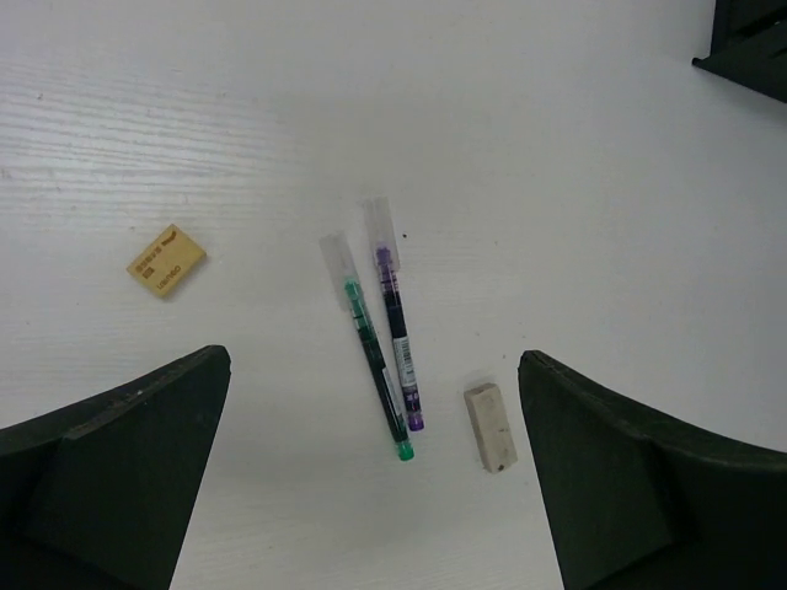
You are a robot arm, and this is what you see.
(1) Give the lateral move that would center the gripper on the pale eraser at pixel (491, 425).
Solution: 69 mm to the right or so.
(2) Tell me if the small tan eraser at pixel (166, 258) is further right than the fingers. (yes/no)
Solution: No.
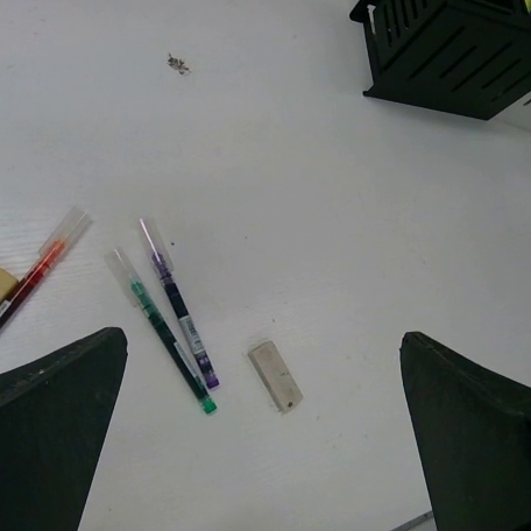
(3) Give the lateral move that would center the gripper on the purple pen at pixel (177, 303).
Solution: 70 mm to the left or so.
(4) Tell me if the green pen at pixel (160, 330) is further right than the fingers. (yes/no)
Solution: No.
